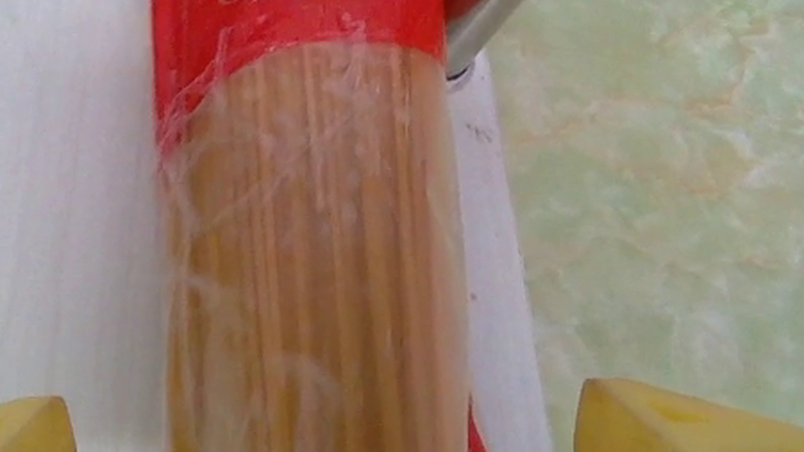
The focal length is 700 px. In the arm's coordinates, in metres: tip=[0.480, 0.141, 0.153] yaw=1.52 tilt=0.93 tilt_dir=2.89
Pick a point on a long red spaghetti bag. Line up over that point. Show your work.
Long red spaghetti bag: at (306, 168)
Spot straight below the gripper: (278, 442)
Gap right in the image ≈ 0.005 m
Gap up in the image ≈ 0.053 m
Image right, in the arm's axes = (cos(yaw), sin(yaw)) = (cos(1.52), sin(1.52)) = (0.051, 0.999)
Image up, in the arm's axes = (-sin(yaw), cos(yaw)) = (-0.999, 0.051)
Move = gap right * image right + gap up * image up = 0.005 * (0.051, 0.999) + 0.053 * (-0.999, 0.051) = (-0.053, 0.008) m
Target = tip + move = (0.480, 0.141) + (-0.053, 0.008) = (0.427, 0.149) m
Distance to move = sqrt((-0.053)^2 + 0.008^2) = 0.054 m
Lined up already (within 0.02 m)? 0.054 >= 0.02, so no
